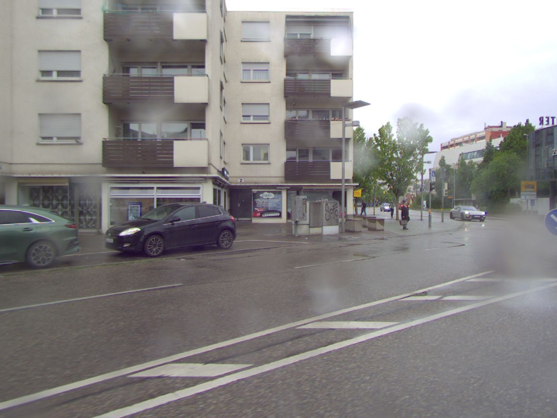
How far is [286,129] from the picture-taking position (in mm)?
28547

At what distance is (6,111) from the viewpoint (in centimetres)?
1795

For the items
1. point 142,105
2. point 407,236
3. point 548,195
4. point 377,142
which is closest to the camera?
point 407,236

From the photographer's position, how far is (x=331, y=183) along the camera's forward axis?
94.3 ft

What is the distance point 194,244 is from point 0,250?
5.85 metres

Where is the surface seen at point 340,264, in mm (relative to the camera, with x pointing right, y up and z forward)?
(1398, -1203, 9443)

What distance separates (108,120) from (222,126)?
1028cm

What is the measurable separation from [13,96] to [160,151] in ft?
23.6

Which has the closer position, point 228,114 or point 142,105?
point 142,105

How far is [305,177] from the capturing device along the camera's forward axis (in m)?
29.0

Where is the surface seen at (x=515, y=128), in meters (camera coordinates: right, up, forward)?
(44.53, 14.57, 79.09)

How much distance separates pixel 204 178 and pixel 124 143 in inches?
152

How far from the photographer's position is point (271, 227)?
94.8ft

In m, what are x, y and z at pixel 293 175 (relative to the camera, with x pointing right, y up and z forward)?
(1.02, 2.24, 28.97)

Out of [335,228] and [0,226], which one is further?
[335,228]

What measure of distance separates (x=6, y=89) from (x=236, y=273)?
19.5 m

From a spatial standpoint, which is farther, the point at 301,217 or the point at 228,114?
the point at 228,114

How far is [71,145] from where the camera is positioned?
18241 millimetres

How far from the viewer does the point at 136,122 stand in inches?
786

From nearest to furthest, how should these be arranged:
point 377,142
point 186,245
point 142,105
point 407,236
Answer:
point 186,245
point 407,236
point 142,105
point 377,142

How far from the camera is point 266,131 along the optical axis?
28.7 metres

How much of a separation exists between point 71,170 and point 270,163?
13823mm

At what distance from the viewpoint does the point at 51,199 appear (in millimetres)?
19207
